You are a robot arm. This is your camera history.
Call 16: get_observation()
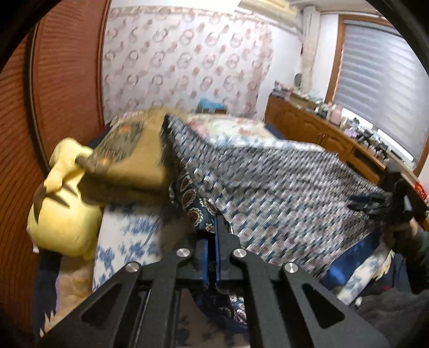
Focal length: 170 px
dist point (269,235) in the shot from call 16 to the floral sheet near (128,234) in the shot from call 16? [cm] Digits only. 19.1
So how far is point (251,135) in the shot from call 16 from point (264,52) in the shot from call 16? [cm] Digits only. 147.9
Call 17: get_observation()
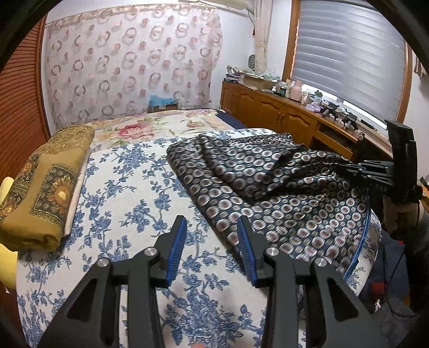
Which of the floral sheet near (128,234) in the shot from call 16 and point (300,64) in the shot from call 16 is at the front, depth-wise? floral sheet near (128,234) in the shot from call 16
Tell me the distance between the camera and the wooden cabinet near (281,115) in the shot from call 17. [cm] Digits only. 141.8
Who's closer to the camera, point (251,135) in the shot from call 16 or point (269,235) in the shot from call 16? point (269,235) in the shot from call 16
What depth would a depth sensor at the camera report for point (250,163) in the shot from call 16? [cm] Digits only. 35.4
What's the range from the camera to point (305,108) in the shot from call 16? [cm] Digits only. 158.4
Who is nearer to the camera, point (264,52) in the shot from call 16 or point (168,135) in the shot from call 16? point (168,135) in the shot from call 16
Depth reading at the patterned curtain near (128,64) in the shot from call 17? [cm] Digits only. 137.7
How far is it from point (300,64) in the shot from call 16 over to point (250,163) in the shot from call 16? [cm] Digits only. 264.2
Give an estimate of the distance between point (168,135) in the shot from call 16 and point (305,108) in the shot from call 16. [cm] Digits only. 191.4
